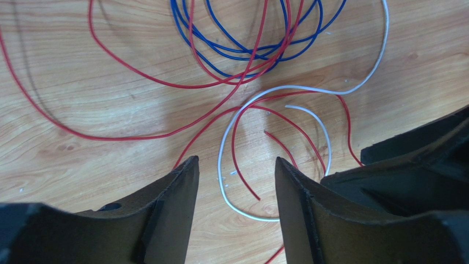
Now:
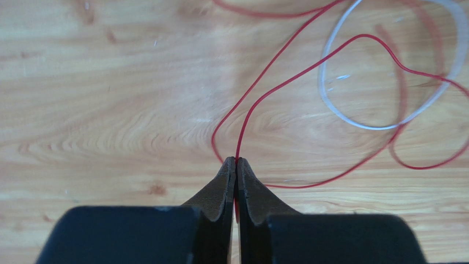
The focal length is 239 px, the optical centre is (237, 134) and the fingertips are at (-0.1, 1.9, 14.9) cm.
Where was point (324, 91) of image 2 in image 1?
[222, 188]
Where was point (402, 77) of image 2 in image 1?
[292, 157]
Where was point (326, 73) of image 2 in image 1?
[220, 171]
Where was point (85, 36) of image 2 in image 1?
out of view
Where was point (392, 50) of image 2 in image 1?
[273, 137]
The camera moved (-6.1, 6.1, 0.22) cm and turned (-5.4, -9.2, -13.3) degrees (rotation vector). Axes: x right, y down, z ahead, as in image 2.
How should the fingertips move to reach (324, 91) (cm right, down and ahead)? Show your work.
Same point in image 1: (222, 188)
Lens distortion: small
Without the rotation = (222, 188) rotated by (5.4, 9.2, 13.3) degrees = (251, 164)
Shift in x = 251 - 324 = -73 px
Pixels from centre = 251 - 237 = 14 px
Depth = (focal length * move right - pixels from centre * move ahead) / shift = (239 * (-6.1) - 14 * 0.22) / (-73) = (-1457.9 - 3.08) / (-73) = -1460.98 / (-73) = 20.0 cm
Right of the camera = (x - centre x) * depth / focal length = (324 - 237) * 20.0 / 239 = 7.3 cm
Down from the camera = (y - centre y) * depth / focal length = (91 - 134) * 20.0 / 239 = -3.6 cm
From the fingertips = (right, down, depth) - fingertips = (7.3, -3.6, 20.0) - (-0.1, 1.9, 14.9) = (7.4, -5.5, 5.1) cm
Is that point where the fingertips would close? no
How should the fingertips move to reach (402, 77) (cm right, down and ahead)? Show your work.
Same point in image 1: (292, 157)
Lens distortion: small
Without the rotation = (292, 157) rotated by (5.4, 9.2, 13.3) degrees = (329, 152)
Shift in y = 152 - 77 = 75 px
Pixels from centre = 152 - 134 = 18 px
Depth = (focal length * move down - pixels from centre * move ahead) / shift = (239 * 6.1 - 18 * 0.22) / 75 = (1457.9 - 3.96) / 75 = 1453.94 / 75 = 19.4 cm
Right of the camera: about 13.6 cm
Down from the camera: about -4.7 cm
From the fingertips = (right, down, depth) - fingertips = (13.6, -4.7, 19.4) - (-0.1, 1.9, 14.9) = (13.7, -6.6, 4.5) cm
Is that point where the fingertips would close? no
